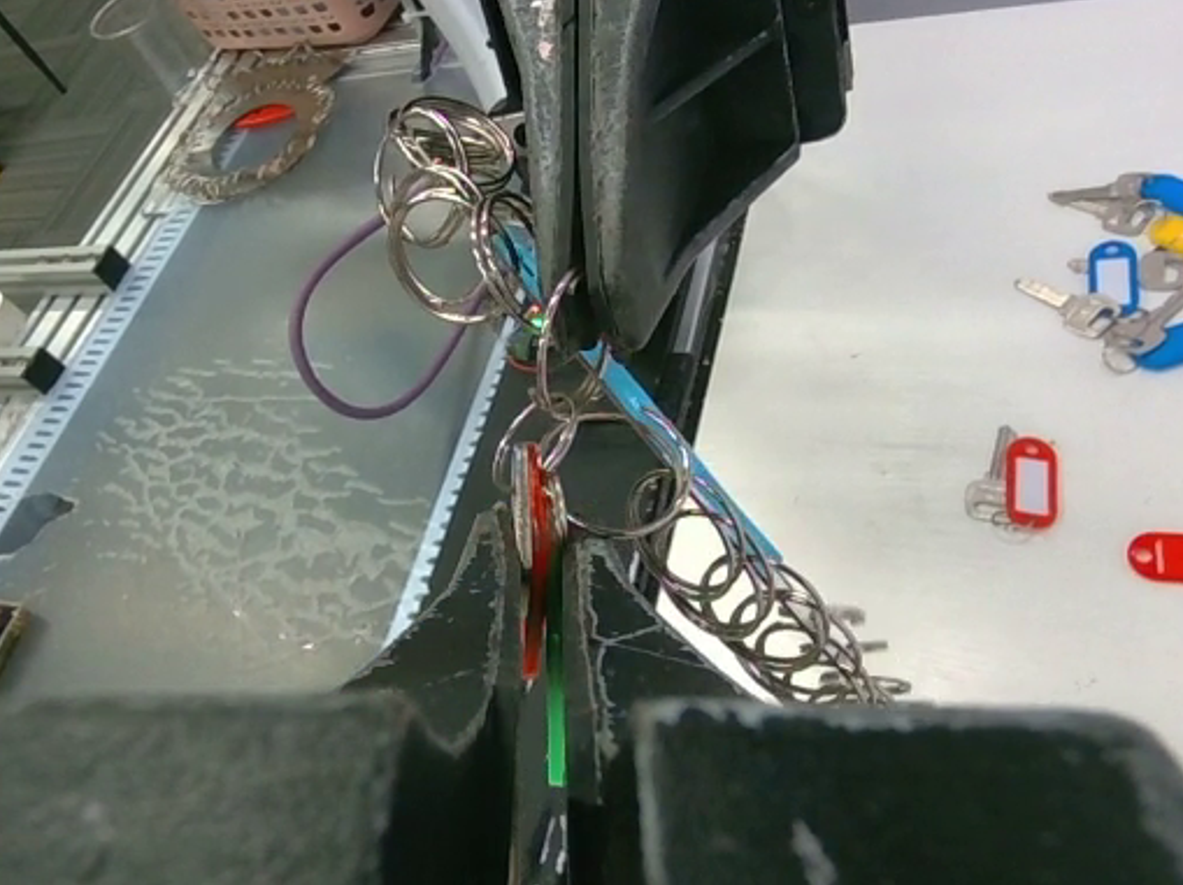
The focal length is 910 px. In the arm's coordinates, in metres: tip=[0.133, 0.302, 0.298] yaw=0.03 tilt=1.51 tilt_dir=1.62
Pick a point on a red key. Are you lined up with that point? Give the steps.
Red key: at (1033, 500)
Going straight down, the gripper lands at: (756, 850)
Error right in the picture ≈ 0.145 m
Error up in the picture ≈ 0.141 m
Picture right, in the arm's axes = (cos(yaw), sin(yaw)) = (cos(0.03), sin(0.03)) = (1.000, 0.030)
Picture up, in the arm's axes = (-sin(yaw), cos(yaw)) = (-0.030, 1.000)
Move = error right · picture right + error up · picture up = 0.145 · (1.000, 0.030) + 0.141 · (-0.030, 1.000) = (0.141, 0.145) m
Goal = tip + move = (0.133, 0.302) + (0.141, 0.145) = (0.274, 0.447) m
Length of the move = √(0.141² + 0.145²) = 0.202 m
Lined up (within 0.02 m)? 0.202 ≥ 0.02, so no
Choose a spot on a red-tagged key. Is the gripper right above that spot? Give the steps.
Red-tagged key: at (1177, 558)
Going straight down, the gripper lands at: (756, 850)
Error right in the picture ≈ 0.192 m
Error up in the picture ≈ 0.103 m
Picture right, in the arm's axes = (cos(yaw), sin(yaw)) = (cos(0.03), sin(0.03)) = (1.000, 0.030)
Picture up, in the arm's axes = (-sin(yaw), cos(yaw)) = (-0.030, 1.000)
Move = error right · picture right + error up · picture up = 0.192 · (1.000, 0.030) + 0.103 · (-0.030, 1.000) = (0.189, 0.109) m
Goal = tip + move = (0.133, 0.302) + (0.189, 0.109) = (0.322, 0.411) m
Length of the move = √(0.189² + 0.109²) = 0.218 m
Lined up (within 0.02 m)? 0.218 ≥ 0.02, so no
